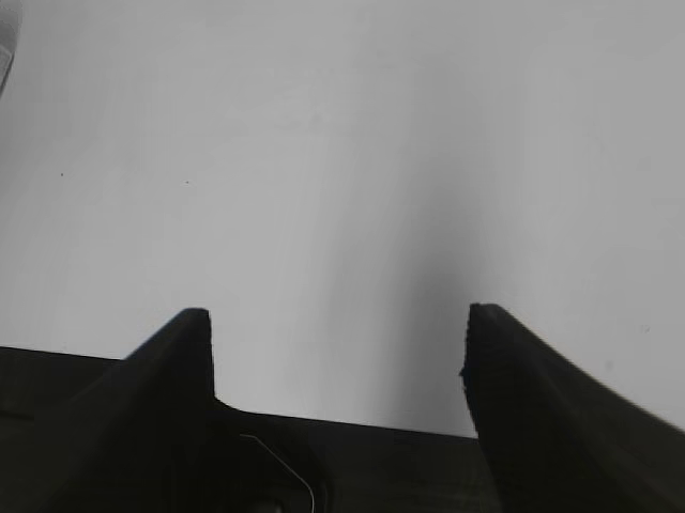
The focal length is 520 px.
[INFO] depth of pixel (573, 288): 15in
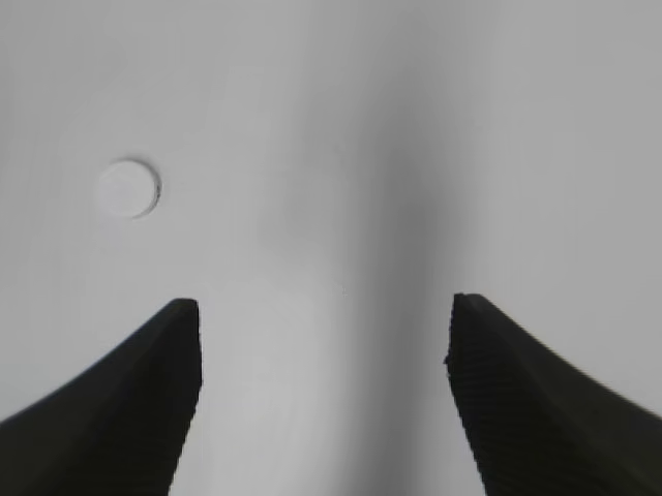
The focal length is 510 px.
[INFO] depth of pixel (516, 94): 14in
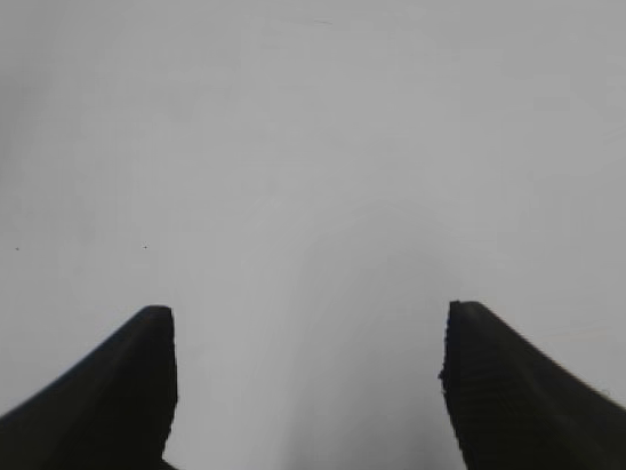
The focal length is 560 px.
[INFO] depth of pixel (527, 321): 15in
